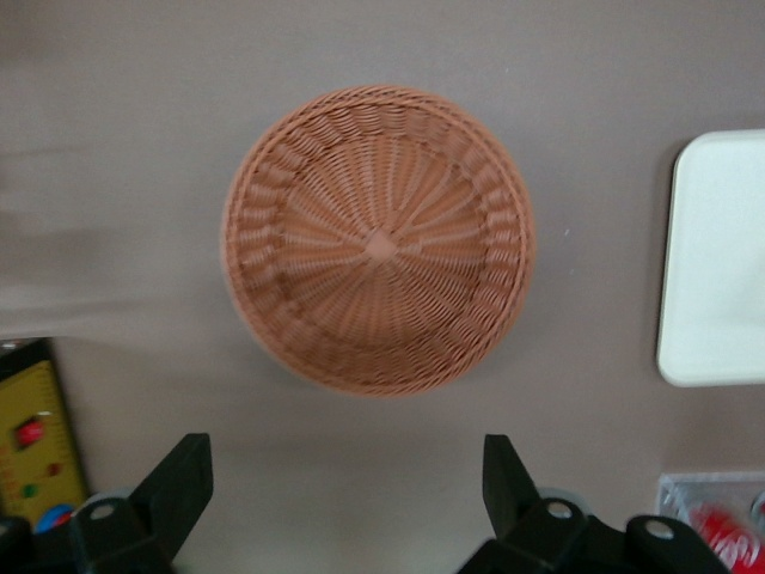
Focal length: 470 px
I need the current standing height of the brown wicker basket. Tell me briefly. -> It's 59 mm tall.
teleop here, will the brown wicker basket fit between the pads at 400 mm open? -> Yes
